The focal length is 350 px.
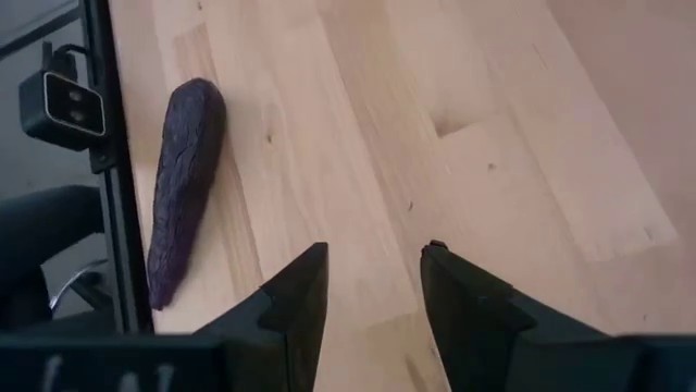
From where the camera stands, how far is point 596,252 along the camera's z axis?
185 mm

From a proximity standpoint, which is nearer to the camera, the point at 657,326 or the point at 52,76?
the point at 657,326

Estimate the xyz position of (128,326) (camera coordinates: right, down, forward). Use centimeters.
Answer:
(-15.6, 9.2, 24.7)

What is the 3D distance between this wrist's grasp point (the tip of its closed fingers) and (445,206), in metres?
0.113

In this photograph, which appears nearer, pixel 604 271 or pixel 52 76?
pixel 604 271

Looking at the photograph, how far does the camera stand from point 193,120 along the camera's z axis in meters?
0.239

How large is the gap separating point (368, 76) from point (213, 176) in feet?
0.438

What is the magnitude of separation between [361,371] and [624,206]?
0.171 m

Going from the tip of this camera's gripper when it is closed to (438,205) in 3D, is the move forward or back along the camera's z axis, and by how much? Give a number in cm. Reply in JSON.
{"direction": "forward", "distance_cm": 10.3}

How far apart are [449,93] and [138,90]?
25.7 centimetres

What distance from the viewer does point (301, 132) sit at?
0.819 feet

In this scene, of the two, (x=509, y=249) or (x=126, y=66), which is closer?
(x=509, y=249)

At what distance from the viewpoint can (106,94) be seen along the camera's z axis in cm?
29.5

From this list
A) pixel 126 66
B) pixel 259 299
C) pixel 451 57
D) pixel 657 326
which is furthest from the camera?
pixel 126 66

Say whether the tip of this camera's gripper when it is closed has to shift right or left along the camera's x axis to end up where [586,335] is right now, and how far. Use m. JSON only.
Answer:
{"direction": "right", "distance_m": 0.028}

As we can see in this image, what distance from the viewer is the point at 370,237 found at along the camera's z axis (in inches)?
8.62

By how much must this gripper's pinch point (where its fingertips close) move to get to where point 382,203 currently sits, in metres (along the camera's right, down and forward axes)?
(0.011, -0.014, 0.113)

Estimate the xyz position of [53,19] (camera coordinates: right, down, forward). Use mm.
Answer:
(-300, -180, 355)

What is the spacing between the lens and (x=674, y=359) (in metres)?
0.035

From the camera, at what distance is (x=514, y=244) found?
19.6 centimetres

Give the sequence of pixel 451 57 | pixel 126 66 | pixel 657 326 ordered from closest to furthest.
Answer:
1. pixel 657 326
2. pixel 451 57
3. pixel 126 66

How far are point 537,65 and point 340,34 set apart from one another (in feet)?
0.442

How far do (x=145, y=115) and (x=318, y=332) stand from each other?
0.281 metres

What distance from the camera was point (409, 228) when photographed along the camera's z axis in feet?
0.702

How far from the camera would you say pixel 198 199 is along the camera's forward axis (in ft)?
0.813

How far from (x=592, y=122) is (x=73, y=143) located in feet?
1.168

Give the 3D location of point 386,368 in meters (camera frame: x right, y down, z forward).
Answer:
(0.022, 0.098, 0.199)
